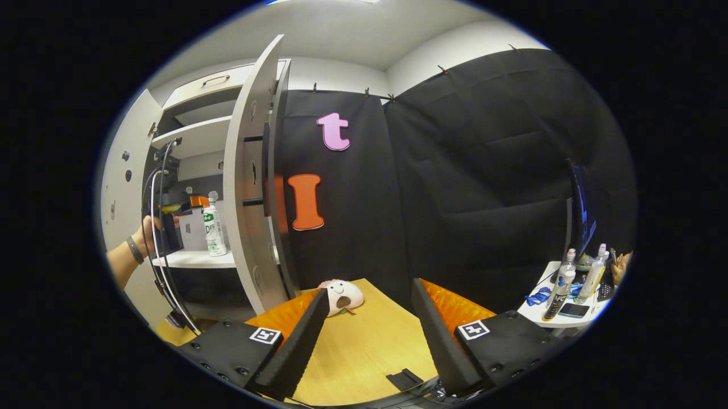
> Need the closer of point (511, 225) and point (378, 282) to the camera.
Point (511, 225)
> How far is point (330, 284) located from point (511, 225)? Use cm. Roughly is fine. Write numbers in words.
Eighty-two centimetres
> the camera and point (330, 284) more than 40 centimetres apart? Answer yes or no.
Yes
